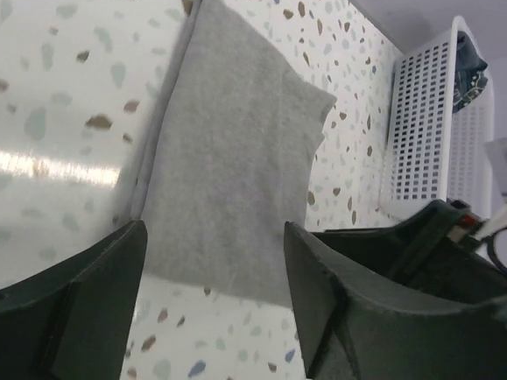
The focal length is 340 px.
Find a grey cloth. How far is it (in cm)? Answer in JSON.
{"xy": [225, 174], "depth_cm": 32.6}
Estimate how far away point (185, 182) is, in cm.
29.4
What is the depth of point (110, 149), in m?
0.253
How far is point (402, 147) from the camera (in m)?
0.533
